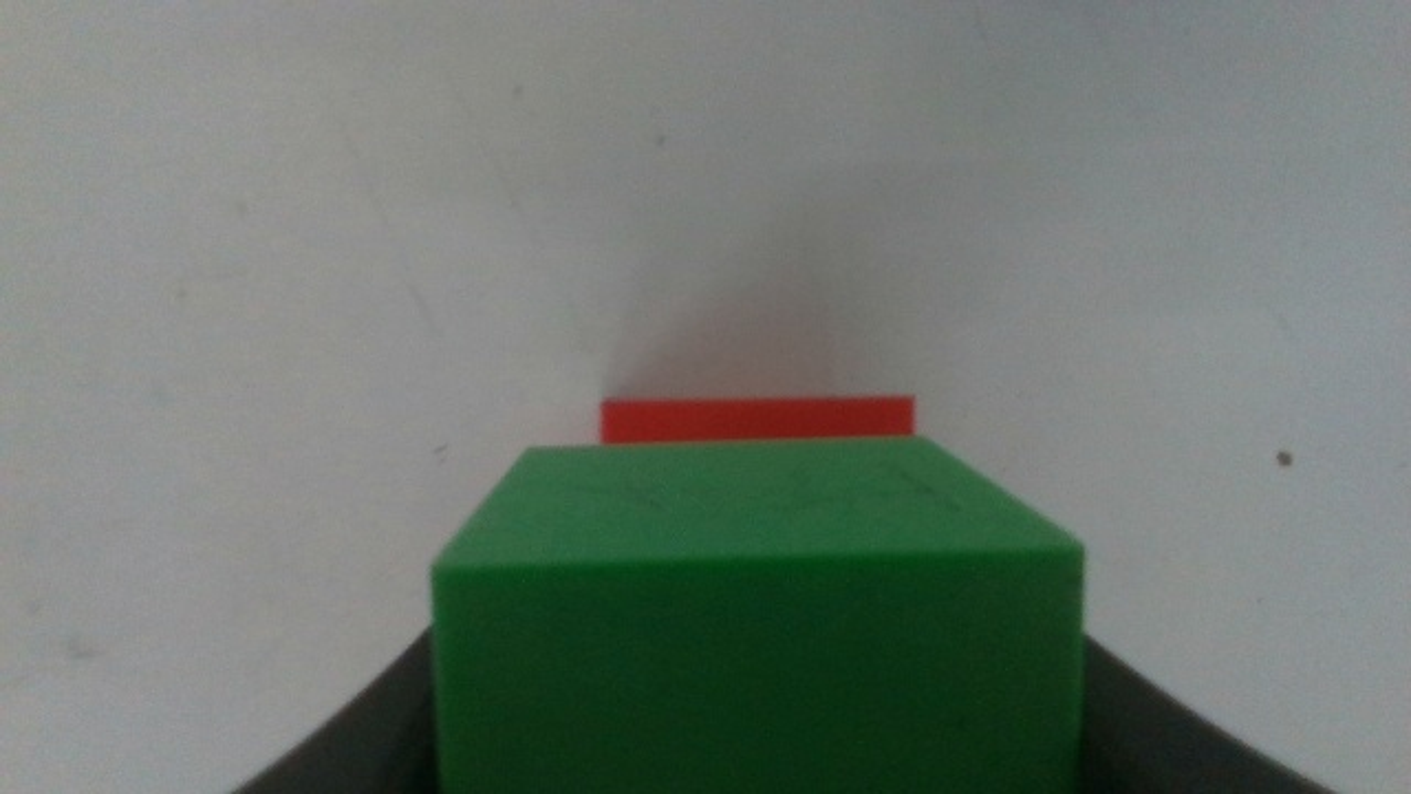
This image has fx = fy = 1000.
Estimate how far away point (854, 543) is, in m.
0.10
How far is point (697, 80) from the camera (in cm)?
20.2
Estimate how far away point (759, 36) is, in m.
0.20
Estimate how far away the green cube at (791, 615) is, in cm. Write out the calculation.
Actual size ~ 6.1 cm
Edge pixels: (435, 615), (1079, 615)
Apparent size = 1079 - 435 = 644 px
Distance = focal length * actual size / apparent size = 1000 * 6.1 / 644 = 9.5 cm
